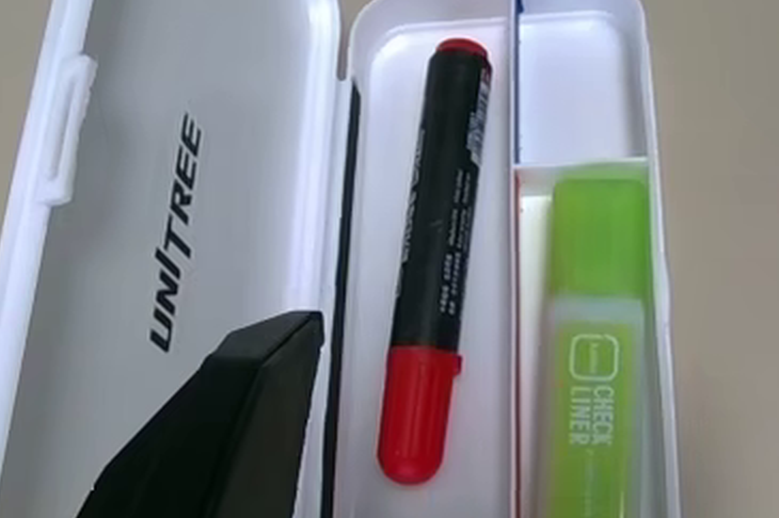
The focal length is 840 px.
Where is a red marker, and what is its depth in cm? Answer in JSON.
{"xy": [425, 267], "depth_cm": 21.6}
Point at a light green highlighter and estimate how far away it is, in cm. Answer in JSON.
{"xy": [590, 386], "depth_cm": 20.4}
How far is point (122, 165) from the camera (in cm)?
16.6
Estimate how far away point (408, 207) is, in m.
0.227
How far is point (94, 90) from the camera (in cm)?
16.0
